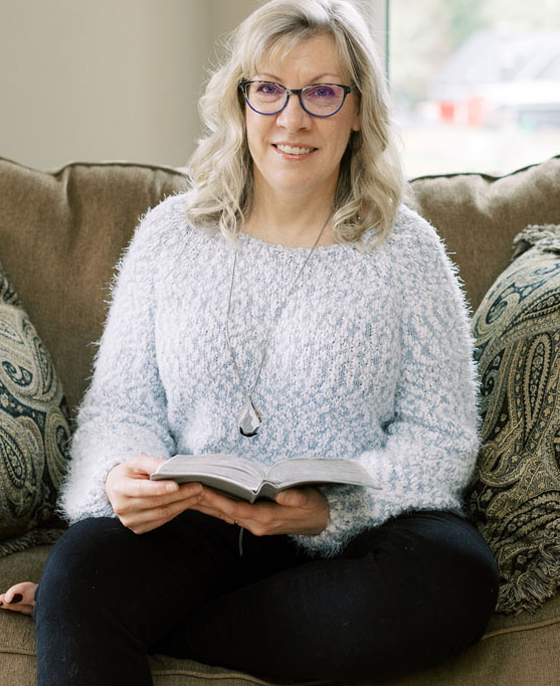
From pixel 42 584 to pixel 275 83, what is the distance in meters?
0.80

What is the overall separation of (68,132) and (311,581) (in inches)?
67.8

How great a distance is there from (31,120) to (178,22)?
1.80 feet

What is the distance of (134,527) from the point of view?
142cm

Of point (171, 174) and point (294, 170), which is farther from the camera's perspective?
point (171, 174)

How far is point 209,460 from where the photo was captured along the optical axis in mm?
1319

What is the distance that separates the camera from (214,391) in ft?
5.36

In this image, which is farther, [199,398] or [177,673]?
[199,398]

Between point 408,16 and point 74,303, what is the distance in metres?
1.43

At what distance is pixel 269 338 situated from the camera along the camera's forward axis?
64.6 inches

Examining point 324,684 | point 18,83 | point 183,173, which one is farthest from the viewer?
point 18,83

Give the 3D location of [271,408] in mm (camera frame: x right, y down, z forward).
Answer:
(-12, 97, 1614)

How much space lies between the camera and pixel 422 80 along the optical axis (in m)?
2.89

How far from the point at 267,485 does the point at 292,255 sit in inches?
19.5

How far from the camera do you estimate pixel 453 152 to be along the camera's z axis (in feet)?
9.40

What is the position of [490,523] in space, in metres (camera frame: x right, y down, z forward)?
(0.30, 0.26, 1.57)

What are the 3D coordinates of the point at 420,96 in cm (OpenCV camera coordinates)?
(37, -66, 290)

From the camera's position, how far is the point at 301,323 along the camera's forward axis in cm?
163

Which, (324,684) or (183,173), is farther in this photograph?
(183,173)

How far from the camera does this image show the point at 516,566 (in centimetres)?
151

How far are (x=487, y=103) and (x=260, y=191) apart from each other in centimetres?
123

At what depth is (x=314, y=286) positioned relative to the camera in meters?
1.65

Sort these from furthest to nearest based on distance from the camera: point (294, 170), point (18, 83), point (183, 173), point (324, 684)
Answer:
point (18, 83) > point (183, 173) > point (294, 170) > point (324, 684)
